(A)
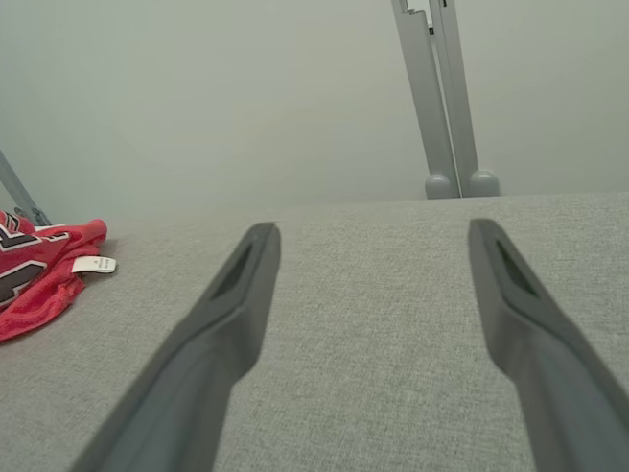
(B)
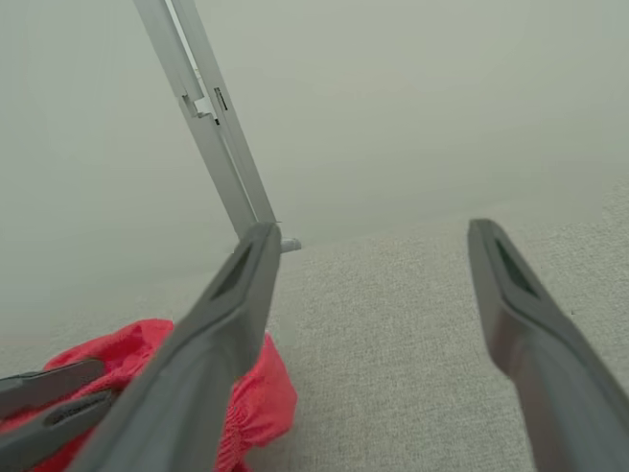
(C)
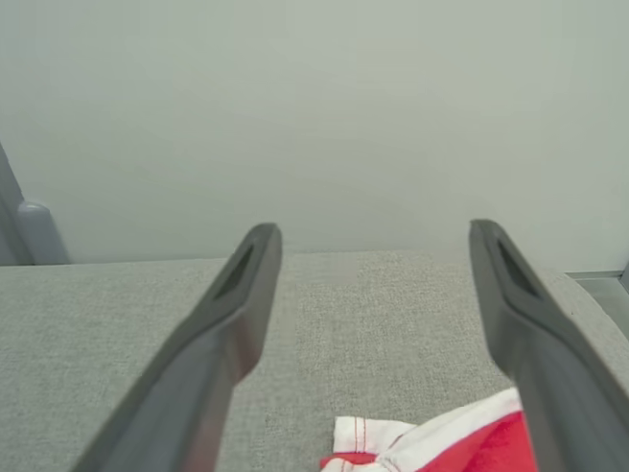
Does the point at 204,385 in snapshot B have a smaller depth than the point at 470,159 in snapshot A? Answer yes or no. Yes.
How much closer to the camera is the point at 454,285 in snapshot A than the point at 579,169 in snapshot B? 41.9 cm.
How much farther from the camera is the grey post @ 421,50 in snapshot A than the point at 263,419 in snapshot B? 37.2 cm.
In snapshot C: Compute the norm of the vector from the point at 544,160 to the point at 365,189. 27.0 cm.
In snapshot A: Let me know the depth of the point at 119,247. 48.2 cm.
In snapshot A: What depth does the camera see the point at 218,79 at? 74.9 cm.
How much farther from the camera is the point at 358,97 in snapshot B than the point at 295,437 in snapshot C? 41.0 cm.
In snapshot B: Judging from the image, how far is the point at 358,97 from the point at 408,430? 52.5 cm.
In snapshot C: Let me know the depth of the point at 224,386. 8.0 cm.
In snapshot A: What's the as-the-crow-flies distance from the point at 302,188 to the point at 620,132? 47.5 cm.
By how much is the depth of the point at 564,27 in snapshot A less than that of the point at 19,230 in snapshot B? 35.8 cm.
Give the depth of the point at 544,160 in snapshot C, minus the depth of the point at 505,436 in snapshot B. 43.0 cm.
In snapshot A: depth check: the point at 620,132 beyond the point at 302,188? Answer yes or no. No.
